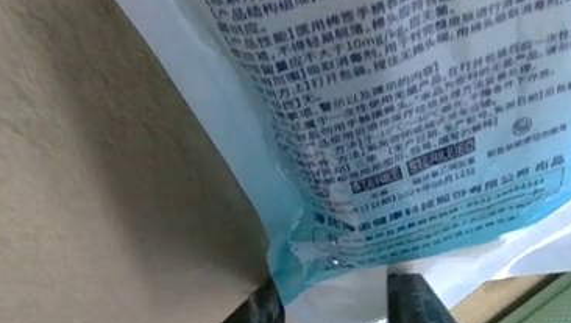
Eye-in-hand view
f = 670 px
Operator: How far does the camera sit from the surface at <543, 50> (cm)? Round it.
Robot: about 9 cm
Operator: Which one is closer up, the surface at <92, 110> or the surface at <432, 245>?
Robot: the surface at <92, 110>
Operator: Camera distance of the surface at <24, 242> (cm)? Round it.
Robot: about 12 cm
